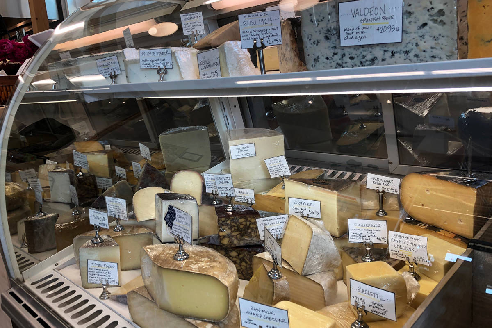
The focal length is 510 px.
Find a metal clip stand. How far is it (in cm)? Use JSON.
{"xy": [260, 54], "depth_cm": 103.8}
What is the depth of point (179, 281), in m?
0.931
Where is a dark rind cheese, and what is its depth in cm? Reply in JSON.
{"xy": [238, 226], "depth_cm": 111.1}
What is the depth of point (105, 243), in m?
1.148
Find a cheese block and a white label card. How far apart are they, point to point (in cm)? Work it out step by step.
Cheese block: pixel (190, 281), depth ≈ 92.5 cm
White label card: pixel (373, 299), depth ≈ 84.7 cm
Gap in the image plane ≈ 31.5 cm
Depth gap = 92.5 − 84.7 = 7.8 cm
Distance = √(gap in the image plane² + depth gap²) = √(31.5² + 7.8²) = 32.5 cm
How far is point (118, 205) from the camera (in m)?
1.294
